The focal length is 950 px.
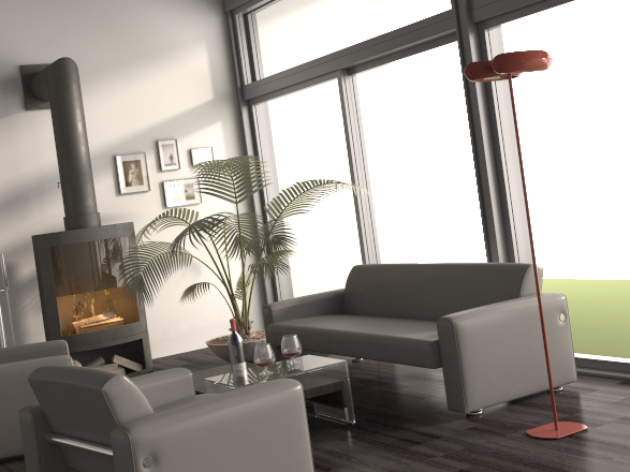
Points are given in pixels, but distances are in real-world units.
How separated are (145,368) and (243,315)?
96 centimetres

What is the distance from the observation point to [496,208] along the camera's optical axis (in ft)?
20.4

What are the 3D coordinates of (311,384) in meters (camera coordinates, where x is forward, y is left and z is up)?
(5.17, 0.02, -0.80)

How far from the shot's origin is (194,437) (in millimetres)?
3499

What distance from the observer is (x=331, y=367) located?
17.5 feet

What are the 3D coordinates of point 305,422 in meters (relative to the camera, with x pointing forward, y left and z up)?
(3.87, 0.04, -0.75)

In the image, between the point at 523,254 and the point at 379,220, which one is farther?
the point at 379,220

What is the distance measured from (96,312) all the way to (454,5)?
3.81 metres

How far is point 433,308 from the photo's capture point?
6.07 meters

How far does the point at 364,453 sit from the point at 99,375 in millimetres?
1611

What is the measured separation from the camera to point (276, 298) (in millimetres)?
8965

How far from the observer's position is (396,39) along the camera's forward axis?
6.83 metres

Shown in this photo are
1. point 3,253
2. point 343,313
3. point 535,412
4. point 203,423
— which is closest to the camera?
point 203,423

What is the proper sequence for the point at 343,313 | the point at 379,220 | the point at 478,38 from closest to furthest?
1. the point at 478,38
2. the point at 343,313
3. the point at 379,220

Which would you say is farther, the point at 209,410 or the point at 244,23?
the point at 244,23

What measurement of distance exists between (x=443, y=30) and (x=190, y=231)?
2.31m

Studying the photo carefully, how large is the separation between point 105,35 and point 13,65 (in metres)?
0.88

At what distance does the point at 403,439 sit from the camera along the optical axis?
481 cm

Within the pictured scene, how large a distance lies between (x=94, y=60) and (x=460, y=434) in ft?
16.5

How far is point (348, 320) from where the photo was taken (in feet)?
20.7

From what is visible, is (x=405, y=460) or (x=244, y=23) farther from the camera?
(x=244, y=23)

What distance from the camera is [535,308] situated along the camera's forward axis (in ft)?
17.4

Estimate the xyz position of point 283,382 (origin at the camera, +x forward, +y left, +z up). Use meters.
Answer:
(3.85, 0.13, -0.59)
